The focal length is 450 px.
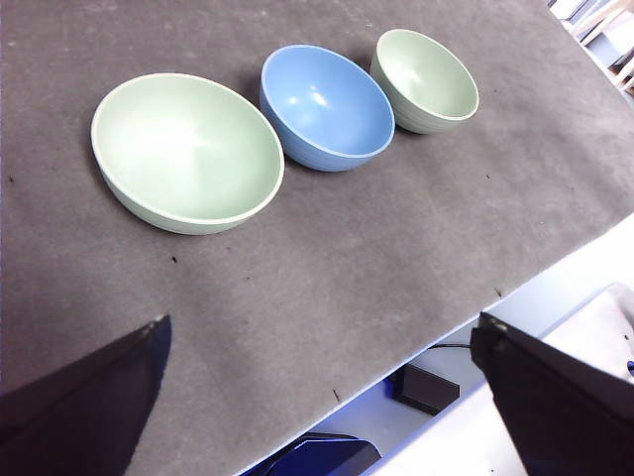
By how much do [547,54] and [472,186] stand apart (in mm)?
469

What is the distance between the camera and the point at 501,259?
501 millimetres

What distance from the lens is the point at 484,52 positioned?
0.735 meters

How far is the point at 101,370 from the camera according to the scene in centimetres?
8.1

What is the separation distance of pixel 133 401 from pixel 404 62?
22.59 inches

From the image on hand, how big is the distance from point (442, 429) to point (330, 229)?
7.62 inches

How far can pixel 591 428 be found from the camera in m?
0.061

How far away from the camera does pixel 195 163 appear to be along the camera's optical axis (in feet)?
1.268

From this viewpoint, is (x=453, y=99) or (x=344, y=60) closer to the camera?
(x=344, y=60)

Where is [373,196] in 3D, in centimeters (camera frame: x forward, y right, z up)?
(46.9, 5.2, 4.4)

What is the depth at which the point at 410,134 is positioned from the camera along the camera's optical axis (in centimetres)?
54.8

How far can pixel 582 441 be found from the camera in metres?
0.063

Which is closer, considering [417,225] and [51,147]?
[51,147]

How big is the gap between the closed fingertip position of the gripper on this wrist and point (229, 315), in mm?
231

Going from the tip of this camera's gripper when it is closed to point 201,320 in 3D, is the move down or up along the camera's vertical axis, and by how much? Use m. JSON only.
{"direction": "down", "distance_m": 0.031}

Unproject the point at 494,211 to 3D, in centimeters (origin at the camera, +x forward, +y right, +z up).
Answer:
(53.9, 20.4, 3.2)

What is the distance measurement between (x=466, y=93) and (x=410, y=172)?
0.137 m

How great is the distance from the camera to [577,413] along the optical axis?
0.077 meters

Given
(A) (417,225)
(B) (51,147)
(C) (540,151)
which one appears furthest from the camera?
(C) (540,151)

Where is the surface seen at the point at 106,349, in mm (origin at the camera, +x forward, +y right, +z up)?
(89, -43, -22)

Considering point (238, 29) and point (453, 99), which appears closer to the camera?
point (238, 29)

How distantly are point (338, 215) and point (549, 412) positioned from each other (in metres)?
0.357

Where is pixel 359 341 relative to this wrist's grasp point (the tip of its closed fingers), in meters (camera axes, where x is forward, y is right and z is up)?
(0.252, 0.028, -0.056)

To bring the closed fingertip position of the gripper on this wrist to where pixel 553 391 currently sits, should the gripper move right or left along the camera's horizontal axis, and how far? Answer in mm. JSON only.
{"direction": "right", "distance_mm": 41}

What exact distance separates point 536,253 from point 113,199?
45.3 centimetres

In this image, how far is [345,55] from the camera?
1.880 feet

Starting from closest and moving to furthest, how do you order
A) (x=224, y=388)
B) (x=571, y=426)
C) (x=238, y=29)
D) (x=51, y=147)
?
(x=571, y=426), (x=224, y=388), (x=51, y=147), (x=238, y=29)
